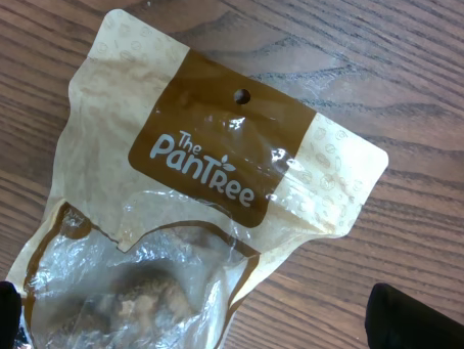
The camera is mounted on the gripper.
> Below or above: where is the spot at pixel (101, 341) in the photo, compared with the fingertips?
In the photo, the spot at pixel (101, 341) is below the fingertips.
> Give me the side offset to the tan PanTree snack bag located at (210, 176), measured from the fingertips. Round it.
1 centimetre to the right.
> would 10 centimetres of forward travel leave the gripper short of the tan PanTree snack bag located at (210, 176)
No.
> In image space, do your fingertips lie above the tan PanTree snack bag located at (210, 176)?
No.
